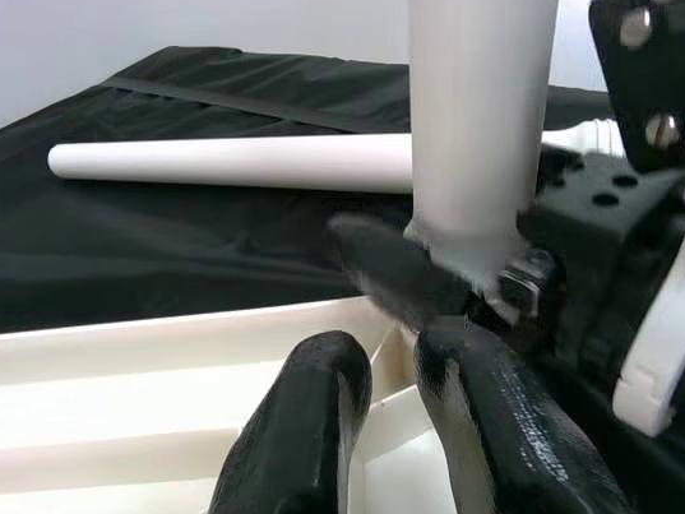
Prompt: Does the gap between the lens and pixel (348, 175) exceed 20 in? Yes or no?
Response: No

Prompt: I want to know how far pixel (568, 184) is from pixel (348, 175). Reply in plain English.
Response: Best guess: 5.7 in.

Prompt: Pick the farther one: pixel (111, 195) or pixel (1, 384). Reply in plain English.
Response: Pixel (111, 195) lies farther out.

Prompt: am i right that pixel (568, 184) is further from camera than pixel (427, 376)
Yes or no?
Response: Yes

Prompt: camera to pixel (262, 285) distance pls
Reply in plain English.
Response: About 8.8 in from the camera.

